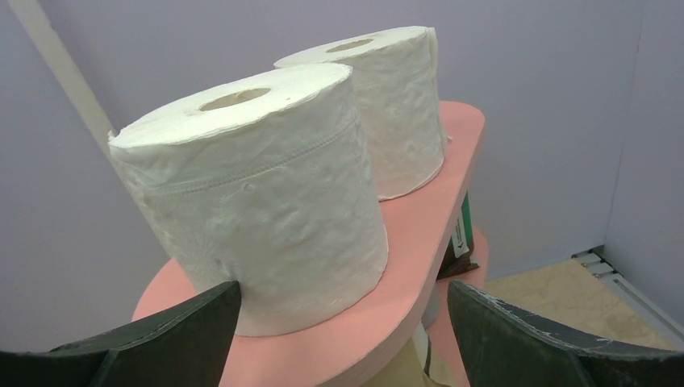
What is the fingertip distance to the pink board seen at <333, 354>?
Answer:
Roughly 31 millimetres.
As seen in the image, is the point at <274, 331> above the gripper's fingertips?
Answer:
No.
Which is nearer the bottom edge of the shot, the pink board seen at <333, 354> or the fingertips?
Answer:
The pink board seen at <333, 354>.
